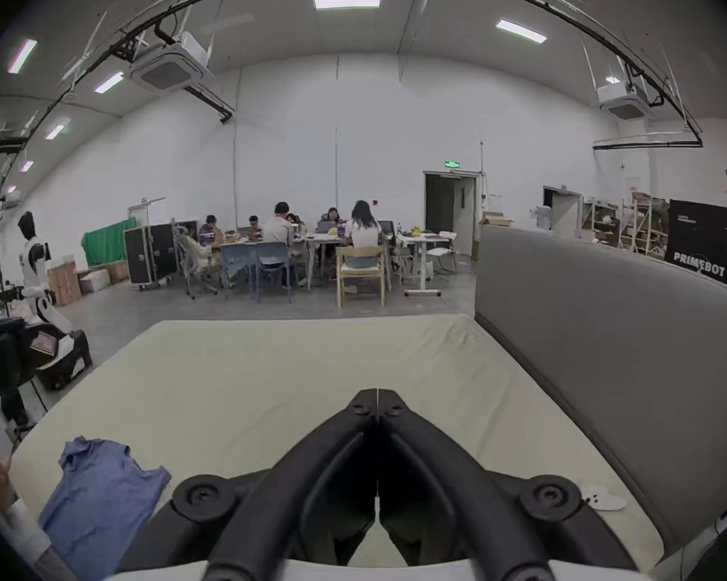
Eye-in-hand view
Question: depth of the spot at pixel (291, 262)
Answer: approximately 3264 mm

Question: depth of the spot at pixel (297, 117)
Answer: approximately 4994 mm

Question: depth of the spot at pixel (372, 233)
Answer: approximately 2817 mm

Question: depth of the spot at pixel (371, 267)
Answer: approximately 2947 mm

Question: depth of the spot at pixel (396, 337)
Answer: approximately 1155 mm

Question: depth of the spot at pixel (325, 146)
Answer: approximately 5245 mm

